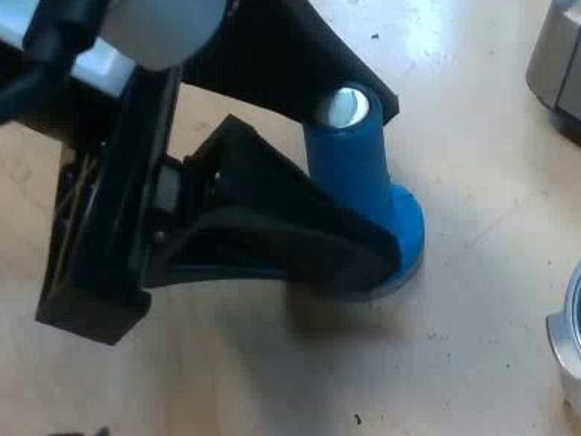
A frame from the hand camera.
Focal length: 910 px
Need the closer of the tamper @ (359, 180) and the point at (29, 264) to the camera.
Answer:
tamper @ (359, 180)
